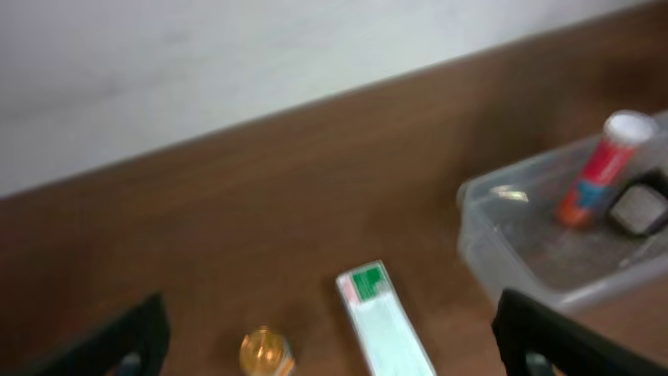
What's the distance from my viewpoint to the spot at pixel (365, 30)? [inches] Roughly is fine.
About 23 in
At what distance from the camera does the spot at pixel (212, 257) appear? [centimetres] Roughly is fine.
About 44 cm
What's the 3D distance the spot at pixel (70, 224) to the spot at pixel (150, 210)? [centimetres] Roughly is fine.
About 13 cm
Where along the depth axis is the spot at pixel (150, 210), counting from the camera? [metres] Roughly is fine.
About 0.51 m
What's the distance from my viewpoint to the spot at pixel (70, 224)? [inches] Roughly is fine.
About 20 in
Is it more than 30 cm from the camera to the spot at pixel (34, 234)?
Yes
